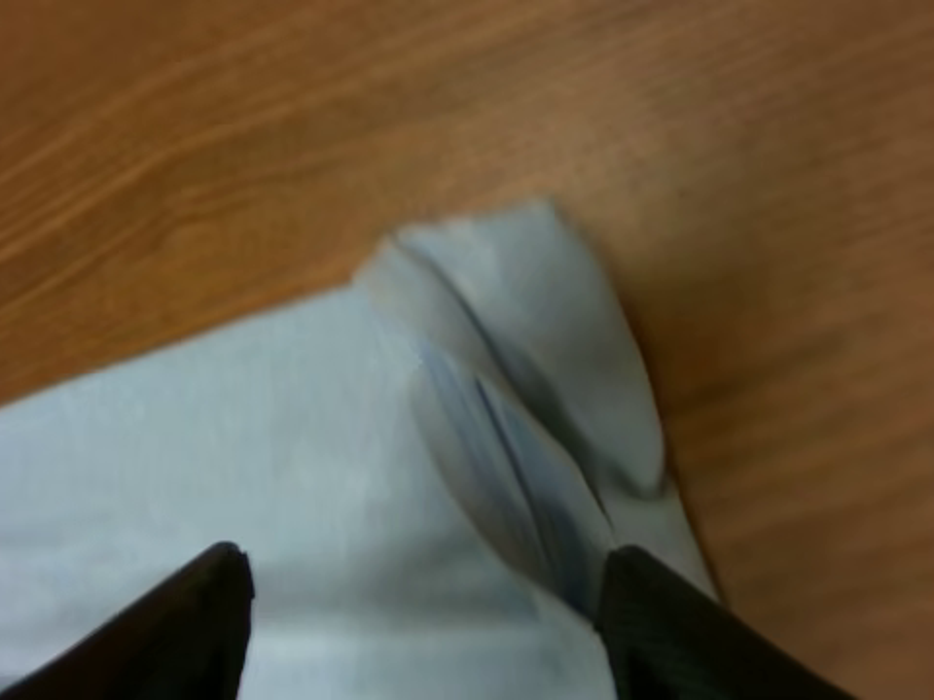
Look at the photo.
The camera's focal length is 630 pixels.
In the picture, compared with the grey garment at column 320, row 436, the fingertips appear lower.
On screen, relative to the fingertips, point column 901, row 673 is lower.
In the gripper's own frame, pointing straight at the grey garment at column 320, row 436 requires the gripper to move down.
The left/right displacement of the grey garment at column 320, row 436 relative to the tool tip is 1.2 inches to the left.
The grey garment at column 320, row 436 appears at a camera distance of 7.0 inches.
